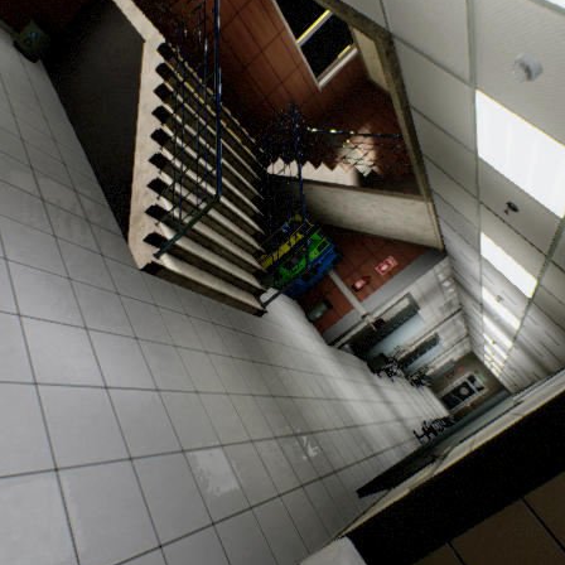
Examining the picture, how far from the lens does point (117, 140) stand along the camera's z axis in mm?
5135

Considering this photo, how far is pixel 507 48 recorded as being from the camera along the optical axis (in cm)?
252

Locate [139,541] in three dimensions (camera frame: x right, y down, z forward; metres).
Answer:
(-0.75, 1.35, 2.09)

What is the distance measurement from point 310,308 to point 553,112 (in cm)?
746

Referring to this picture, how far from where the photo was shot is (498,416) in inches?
218

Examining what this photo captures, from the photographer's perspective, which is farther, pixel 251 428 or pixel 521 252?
pixel 521 252

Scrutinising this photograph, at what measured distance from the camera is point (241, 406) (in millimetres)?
3991

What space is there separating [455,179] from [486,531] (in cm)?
385

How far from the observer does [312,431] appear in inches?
198

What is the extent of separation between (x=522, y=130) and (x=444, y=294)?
9048 mm

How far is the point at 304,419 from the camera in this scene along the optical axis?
202 inches

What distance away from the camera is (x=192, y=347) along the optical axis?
3.99 meters

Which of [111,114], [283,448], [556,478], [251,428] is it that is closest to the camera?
[556,478]

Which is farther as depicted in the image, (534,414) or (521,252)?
(521,252)

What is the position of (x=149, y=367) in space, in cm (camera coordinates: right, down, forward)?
(-107, 68, 318)

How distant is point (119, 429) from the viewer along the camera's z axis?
2.48m

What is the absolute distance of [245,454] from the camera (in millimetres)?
3466

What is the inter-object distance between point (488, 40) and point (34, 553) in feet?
12.1

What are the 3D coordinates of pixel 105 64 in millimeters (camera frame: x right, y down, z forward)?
(-2625, -3212, 5761)

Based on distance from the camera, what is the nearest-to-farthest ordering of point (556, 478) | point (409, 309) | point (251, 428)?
point (556, 478)
point (251, 428)
point (409, 309)

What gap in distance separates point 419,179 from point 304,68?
17.1ft

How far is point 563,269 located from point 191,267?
13.4 feet
